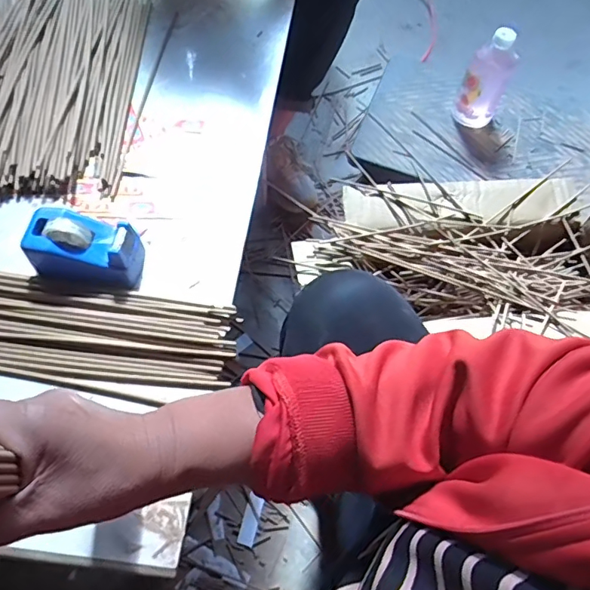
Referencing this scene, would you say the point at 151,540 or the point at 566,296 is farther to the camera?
the point at 566,296

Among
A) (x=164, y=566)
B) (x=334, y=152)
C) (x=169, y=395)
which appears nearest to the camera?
(x=164, y=566)

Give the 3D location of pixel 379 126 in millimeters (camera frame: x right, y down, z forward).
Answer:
(170, -341, 1007)

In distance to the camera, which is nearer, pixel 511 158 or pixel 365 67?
pixel 511 158

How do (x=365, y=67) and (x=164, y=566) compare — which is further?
(x=365, y=67)

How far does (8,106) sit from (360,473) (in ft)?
1.885

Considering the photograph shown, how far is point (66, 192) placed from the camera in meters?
0.547

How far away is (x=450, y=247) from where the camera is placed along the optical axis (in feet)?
2.560

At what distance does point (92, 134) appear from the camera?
57.5 centimetres

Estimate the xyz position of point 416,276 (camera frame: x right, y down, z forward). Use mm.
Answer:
(186, -28, 763)

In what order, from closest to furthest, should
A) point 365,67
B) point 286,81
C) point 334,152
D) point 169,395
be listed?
1. point 169,395
2. point 286,81
3. point 334,152
4. point 365,67

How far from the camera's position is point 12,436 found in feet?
0.745

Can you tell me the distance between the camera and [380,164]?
40.81 inches

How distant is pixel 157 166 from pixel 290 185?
51.9 cm

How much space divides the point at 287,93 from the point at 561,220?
1.866ft

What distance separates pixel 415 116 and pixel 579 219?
43.2 cm

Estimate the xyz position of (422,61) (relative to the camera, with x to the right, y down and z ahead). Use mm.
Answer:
(315, -575, 1225)

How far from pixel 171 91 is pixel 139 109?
0.050 metres

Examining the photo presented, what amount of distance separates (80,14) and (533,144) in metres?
0.921

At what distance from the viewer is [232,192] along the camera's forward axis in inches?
21.82

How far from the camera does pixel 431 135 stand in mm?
1081

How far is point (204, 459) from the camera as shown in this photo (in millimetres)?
276

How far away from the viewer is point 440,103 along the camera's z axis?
1.135 m
